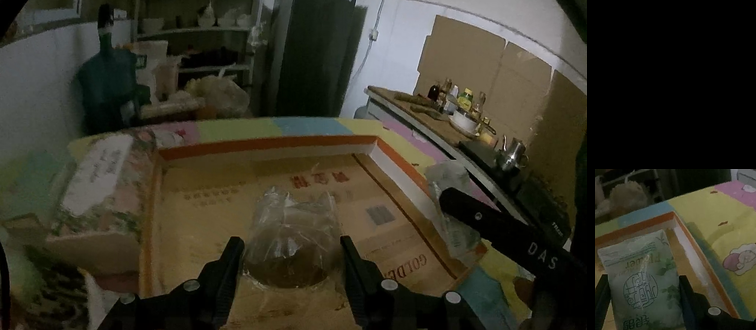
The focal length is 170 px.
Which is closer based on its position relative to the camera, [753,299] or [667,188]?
[753,299]

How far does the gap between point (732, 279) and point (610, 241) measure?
211mm

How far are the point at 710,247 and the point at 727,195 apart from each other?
0.580ft

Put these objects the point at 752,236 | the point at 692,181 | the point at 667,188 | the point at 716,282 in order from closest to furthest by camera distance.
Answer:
1. the point at 716,282
2. the point at 752,236
3. the point at 692,181
4. the point at 667,188

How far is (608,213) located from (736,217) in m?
0.816

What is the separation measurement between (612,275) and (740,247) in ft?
0.612

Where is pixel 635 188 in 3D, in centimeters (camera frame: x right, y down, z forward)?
(-25.2, -39.7, 101.3)

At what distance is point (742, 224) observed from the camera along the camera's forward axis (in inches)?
10.55

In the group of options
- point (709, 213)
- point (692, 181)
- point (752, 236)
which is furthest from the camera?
point (692, 181)

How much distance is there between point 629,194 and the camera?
997mm

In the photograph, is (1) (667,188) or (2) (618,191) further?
(1) (667,188)

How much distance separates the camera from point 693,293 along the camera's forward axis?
99 mm

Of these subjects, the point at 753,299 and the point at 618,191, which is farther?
the point at 618,191

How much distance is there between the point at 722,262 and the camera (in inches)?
8.67

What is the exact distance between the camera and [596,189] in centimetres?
122.6

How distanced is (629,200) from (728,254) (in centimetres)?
89.4

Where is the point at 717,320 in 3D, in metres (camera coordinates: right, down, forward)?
(0.022, 0.034, 0.075)

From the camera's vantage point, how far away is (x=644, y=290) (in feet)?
0.343

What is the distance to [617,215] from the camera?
3.053 feet

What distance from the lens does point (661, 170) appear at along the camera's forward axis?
1875 mm

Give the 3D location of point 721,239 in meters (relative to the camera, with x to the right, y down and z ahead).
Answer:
(0.072, -0.014, 0.253)

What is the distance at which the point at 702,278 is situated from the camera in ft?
0.665

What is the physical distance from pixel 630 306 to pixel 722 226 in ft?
0.718
